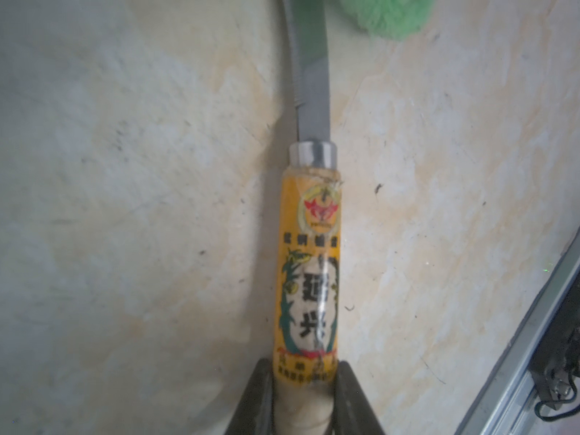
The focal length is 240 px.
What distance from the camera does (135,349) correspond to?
0.235 ft

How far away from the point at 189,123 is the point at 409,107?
3.62 inches

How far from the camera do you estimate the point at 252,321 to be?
8.7cm

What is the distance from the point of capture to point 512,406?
0.608 feet

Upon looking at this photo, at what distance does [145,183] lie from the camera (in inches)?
2.74

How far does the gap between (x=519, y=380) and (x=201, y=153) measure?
281mm

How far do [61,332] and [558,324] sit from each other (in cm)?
32.6

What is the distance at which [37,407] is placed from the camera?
0.063 m

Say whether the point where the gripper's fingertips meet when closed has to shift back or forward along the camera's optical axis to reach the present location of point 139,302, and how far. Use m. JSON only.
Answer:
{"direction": "back", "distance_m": 0.021}

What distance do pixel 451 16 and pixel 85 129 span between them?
150mm

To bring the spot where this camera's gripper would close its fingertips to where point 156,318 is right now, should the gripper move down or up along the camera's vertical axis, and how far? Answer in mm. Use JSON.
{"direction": "up", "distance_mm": 26}

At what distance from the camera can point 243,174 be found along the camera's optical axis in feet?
0.265

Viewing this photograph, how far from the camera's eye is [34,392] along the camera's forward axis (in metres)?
0.062

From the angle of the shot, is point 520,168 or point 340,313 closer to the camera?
point 340,313

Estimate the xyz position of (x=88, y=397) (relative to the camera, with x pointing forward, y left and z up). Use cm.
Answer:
(6.7, 5.7, -4.8)

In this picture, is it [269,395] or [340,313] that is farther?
[340,313]

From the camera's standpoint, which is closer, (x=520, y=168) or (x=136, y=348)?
(x=136, y=348)

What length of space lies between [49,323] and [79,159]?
40 mm

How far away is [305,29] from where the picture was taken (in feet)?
0.255

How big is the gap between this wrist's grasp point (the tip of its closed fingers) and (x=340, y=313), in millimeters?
28

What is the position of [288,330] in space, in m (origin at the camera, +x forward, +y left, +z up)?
(0.068, 0.000, -0.031)

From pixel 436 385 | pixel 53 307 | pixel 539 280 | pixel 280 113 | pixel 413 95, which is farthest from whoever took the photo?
pixel 539 280

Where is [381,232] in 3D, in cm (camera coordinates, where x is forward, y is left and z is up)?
(10.9, -4.2, -0.7)

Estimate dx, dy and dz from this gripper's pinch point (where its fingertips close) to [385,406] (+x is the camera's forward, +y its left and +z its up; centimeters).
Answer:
(3.0, -4.8, -3.8)

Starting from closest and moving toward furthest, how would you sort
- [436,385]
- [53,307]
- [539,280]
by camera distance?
1. [53,307]
2. [436,385]
3. [539,280]

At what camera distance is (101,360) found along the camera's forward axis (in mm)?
68

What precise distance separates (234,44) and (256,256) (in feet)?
0.205
